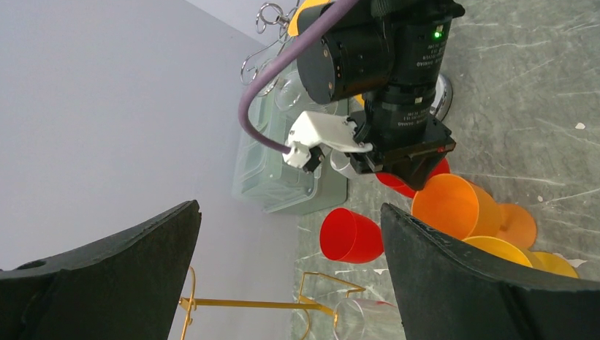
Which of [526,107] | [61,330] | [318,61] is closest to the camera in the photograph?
[61,330]

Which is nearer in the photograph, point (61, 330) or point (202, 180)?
point (61, 330)

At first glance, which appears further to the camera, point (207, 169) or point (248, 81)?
point (248, 81)

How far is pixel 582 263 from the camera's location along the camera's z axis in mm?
372

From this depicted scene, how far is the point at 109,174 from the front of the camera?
0.644 metres

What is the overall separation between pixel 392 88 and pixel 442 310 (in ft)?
0.696

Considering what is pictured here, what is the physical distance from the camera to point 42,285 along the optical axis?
60mm

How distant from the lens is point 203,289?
68.8cm

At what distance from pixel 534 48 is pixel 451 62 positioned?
0.142 meters

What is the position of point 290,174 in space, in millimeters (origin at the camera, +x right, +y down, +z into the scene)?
(-19, 9, 653)

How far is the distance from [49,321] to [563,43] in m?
0.628

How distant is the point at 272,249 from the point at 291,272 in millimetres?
81

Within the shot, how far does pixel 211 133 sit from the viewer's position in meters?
0.798

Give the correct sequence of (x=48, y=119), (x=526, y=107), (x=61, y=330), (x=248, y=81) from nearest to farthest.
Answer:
(x=61, y=330) < (x=526, y=107) < (x=48, y=119) < (x=248, y=81)

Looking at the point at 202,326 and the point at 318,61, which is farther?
the point at 202,326

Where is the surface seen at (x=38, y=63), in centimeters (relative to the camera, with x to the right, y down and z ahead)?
(-51.7, -21.1, 62.0)

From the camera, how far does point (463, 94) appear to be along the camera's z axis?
567mm

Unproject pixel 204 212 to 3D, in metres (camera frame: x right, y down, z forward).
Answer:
(-0.222, 0.099, 0.736)

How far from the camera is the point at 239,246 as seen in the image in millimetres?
761

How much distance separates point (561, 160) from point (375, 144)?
30.8cm

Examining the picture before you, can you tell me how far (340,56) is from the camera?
8.53 inches

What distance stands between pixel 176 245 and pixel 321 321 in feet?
2.150

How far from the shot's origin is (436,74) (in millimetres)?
264
